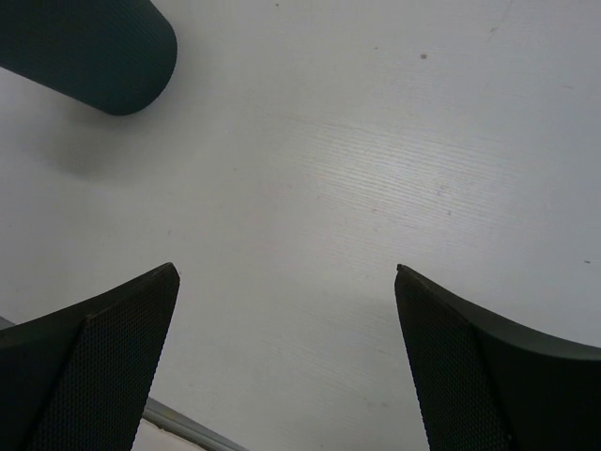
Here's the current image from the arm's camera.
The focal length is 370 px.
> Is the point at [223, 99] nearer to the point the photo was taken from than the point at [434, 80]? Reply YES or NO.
NO
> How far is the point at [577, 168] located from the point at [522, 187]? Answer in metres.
0.050 m
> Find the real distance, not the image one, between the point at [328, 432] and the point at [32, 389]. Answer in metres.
0.374 m
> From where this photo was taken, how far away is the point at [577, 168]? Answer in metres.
0.348 m
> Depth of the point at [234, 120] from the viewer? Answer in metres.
0.474 m
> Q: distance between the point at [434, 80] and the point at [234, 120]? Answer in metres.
0.245 m
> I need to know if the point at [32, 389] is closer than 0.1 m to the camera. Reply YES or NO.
YES
